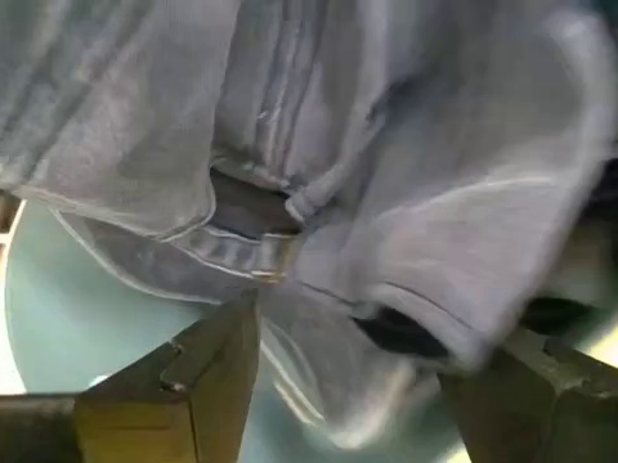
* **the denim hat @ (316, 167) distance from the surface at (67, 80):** 64 millimetres
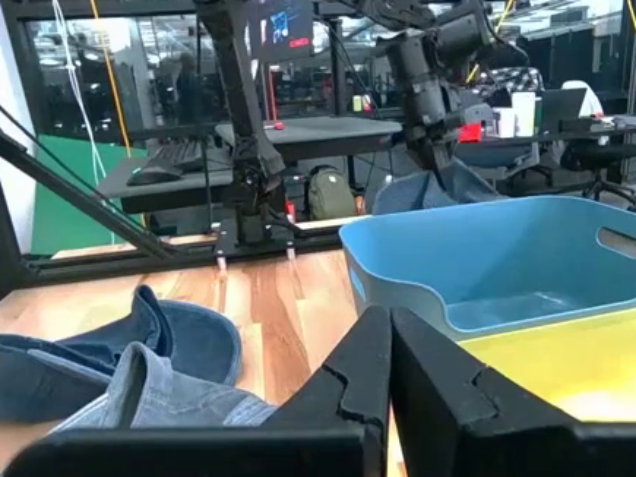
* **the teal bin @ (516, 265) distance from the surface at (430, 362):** 513 millimetres
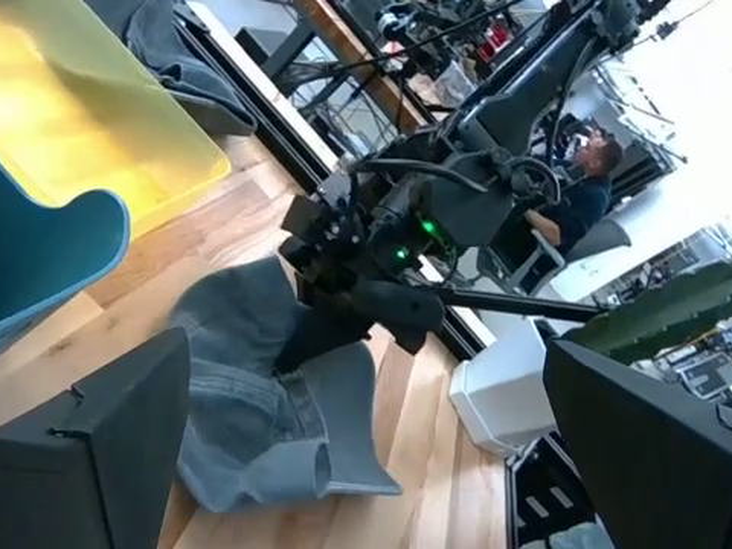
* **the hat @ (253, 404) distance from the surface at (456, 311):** 486 millimetres
